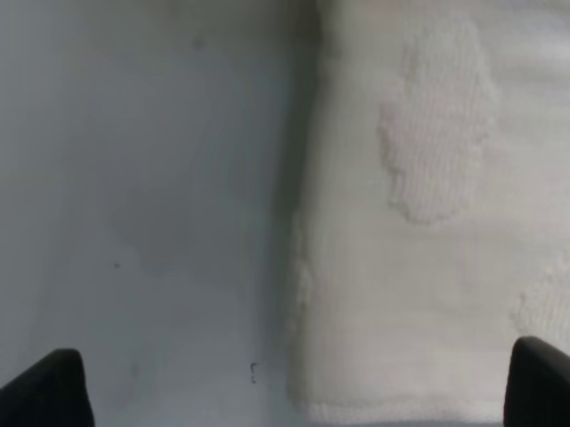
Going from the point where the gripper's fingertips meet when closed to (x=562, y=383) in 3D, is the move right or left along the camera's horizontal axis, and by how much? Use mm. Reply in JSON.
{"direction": "right", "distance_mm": 45}

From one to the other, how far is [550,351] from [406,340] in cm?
5.2

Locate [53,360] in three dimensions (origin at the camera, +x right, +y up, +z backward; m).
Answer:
(-0.044, -0.027, -0.103)

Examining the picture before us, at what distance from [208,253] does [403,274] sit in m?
0.056

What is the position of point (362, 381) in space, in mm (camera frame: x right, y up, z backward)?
(22, -45, -149)

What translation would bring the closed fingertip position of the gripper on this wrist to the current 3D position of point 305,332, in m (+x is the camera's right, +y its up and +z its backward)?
(0.001, -0.001, -0.028)

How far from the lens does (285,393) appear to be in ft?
0.547

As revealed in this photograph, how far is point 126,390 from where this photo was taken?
6.62 inches

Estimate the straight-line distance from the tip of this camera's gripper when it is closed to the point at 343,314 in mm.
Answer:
32

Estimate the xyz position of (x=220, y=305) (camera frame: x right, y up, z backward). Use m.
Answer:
(-0.019, -0.026, -0.161)

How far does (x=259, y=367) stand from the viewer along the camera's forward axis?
16.5 cm

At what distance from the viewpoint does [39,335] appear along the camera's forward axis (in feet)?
0.539

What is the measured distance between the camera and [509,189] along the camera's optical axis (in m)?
0.152

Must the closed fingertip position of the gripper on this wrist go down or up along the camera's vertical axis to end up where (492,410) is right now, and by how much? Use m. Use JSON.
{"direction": "down", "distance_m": 0.028}

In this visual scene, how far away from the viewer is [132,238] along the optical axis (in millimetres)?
157

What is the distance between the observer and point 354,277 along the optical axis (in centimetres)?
14.8

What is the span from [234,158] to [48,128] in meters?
0.052

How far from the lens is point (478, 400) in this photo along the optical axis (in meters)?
0.165

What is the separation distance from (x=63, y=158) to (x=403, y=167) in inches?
3.72

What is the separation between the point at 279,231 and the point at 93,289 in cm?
5.8

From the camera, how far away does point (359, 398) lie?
14.7 cm
